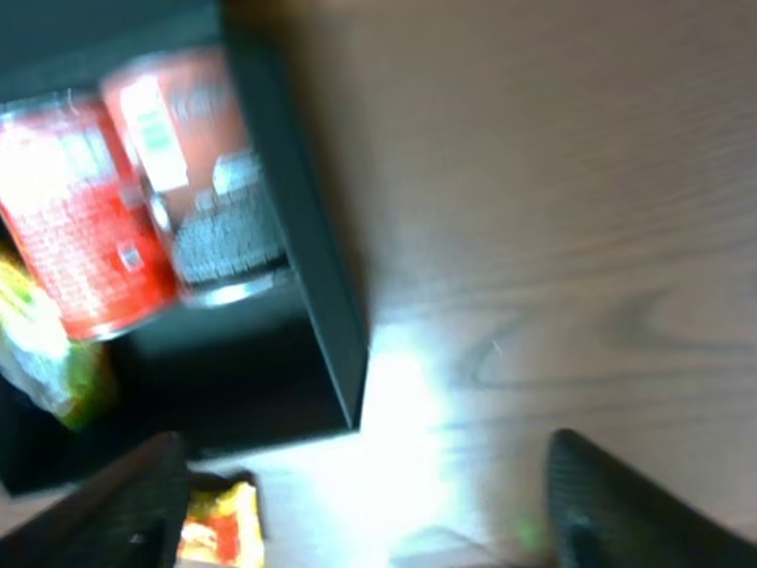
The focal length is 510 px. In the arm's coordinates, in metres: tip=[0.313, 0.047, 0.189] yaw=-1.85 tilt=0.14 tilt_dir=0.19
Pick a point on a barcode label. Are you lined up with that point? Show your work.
Barcode label: pixel (141, 101)
Spot straight below the gripper: (384, 235)
Gap right in the picture ≈ -0.098 m
Gap up in the picture ≈ 0.069 m
Picture right, in the arm's axes = (cos(yaw), sin(yaw)) = (cos(-1.85), sin(-1.85)) = (-0.276, -0.961)
Picture up, in the arm's axes = (-sin(yaw), cos(yaw)) = (0.961, -0.276)
Move = gap right · picture right + gap up · picture up = -0.098 · (-0.276, -0.961) + 0.069 · (0.961, -0.276) = (0.093, 0.075) m
Goal = tip + move = (0.313, 0.047) + (0.093, 0.075) = (0.406, 0.122) m
Distance to move = √(0.093² + 0.075²) = 0.119 m
Lined up (within 0.02 m)? 0.119 ≥ 0.02, so no
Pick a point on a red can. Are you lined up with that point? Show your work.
Red can: pixel (43, 147)
Spot straight below the gripper: (384, 235)
Gap right in the picture ≈ -0.145 m
Gap up in the picture ≈ 0.051 m
Picture right, in the arm's axes = (cos(yaw), sin(yaw)) = (cos(-1.85), sin(-1.85)) = (-0.276, -0.961)
Picture up, in the arm's axes = (-sin(yaw), cos(yaw)) = (0.961, -0.276)
Move = gap right · picture right + gap up · picture up = -0.145 · (-0.276, -0.961) + 0.051 · (0.961, -0.276) = (0.089, 0.125) m
Goal = tip + move = (0.313, 0.047) + (0.089, 0.125) = (0.402, 0.172) m
Distance to move = √(0.089² + 0.125²) = 0.153 m
Lined up (within 0.02 m)? 0.153 ≥ 0.02, so no
